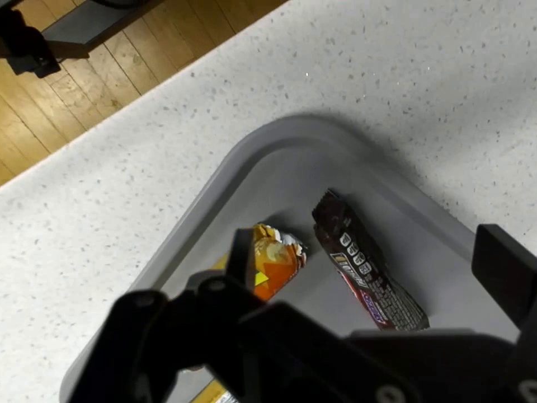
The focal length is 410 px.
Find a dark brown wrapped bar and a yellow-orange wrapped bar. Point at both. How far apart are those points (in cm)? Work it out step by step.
Dark brown wrapped bar: at (368, 273), depth ~ 27.0 cm
Yellow-orange wrapped bar: at (276, 261), depth ~ 26.8 cm
Difference in the image plane ~ 6.1 cm
Depth difference = 27.0 - 26.8 = 0.2 cm
Straight-line distance = sqrt(difference in the image plane**2 + depth difference**2) = sqrt(6.1**2 + 0.2**2) = 6.1 cm
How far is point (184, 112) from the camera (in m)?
0.25
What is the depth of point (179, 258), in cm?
28.0
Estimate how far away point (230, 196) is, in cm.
27.3
